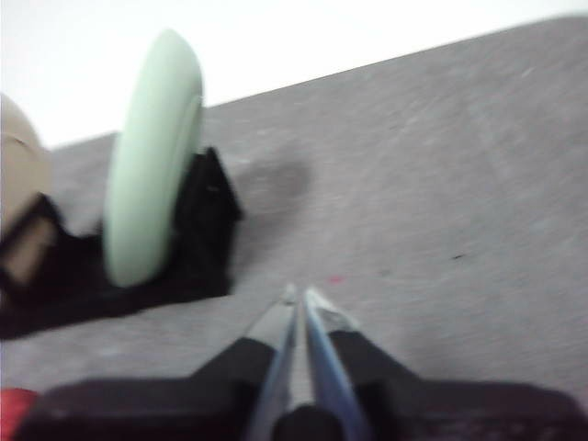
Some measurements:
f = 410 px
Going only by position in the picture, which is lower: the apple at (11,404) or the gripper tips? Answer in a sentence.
The apple at (11,404) is lower in the picture.
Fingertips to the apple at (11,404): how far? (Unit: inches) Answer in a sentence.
The straight-line distance between the gripper tips and the apple at (11,404) is 6.9 inches.
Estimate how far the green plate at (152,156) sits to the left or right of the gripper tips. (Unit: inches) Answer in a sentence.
For the fingers to line up with the green plate at (152,156), the hand should shift 3.4 inches left.
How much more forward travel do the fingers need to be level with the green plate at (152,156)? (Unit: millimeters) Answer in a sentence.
The along-axis distance from the fingertips to the green plate at (152,156) works out to 126 millimeters.
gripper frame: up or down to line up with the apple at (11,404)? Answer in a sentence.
In the gripper's frame, pointing straight at the apple at (11,404) requires the gripper to move down.
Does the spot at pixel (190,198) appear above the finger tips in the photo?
Yes.
